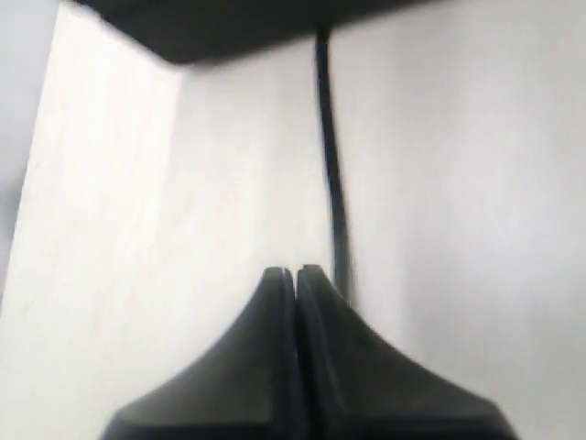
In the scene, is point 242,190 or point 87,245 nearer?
point 242,190

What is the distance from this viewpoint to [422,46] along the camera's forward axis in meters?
0.22

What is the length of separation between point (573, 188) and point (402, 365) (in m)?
0.14

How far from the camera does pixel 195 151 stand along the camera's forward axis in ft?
0.96

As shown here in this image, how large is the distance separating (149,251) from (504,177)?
215 mm

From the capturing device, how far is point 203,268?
26.6 cm

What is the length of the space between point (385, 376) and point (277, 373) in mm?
15

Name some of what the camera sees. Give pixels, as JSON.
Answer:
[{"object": "cord", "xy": [331, 175]}]

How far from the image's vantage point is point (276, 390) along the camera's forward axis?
61 mm

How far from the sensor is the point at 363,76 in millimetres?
234

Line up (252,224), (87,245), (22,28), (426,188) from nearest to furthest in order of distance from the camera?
(426,188) < (252,224) < (87,245) < (22,28)

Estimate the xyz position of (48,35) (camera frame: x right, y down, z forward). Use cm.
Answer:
(-23.9, -16.2, 45.0)

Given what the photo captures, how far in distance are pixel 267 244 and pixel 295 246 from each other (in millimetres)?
18

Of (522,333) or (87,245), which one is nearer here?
(522,333)

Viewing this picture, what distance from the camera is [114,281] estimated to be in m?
0.31

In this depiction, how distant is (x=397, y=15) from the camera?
0.762ft

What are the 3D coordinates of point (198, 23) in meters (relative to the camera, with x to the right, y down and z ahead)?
(-0.051, -0.096, 0.249)

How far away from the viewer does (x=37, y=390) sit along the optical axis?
0.33 meters
